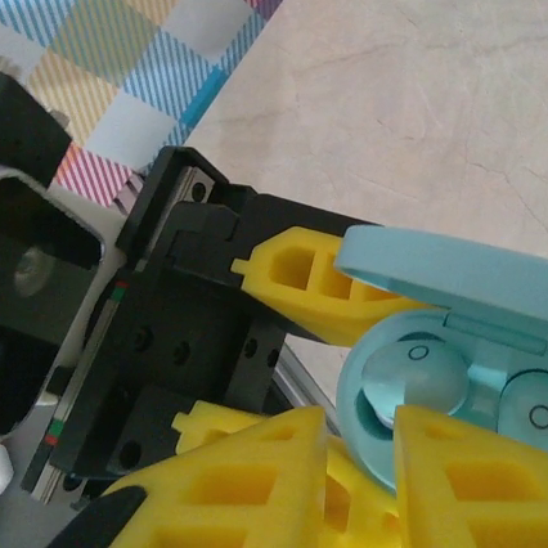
Is the straight-line separation between the likely slippery earbud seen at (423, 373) and the gripper's fingertips more than 4 cm? Answer yes or no.
no
In the wrist camera image, does the likely slippery earbud need to be moved right or left to be at the lid?
right
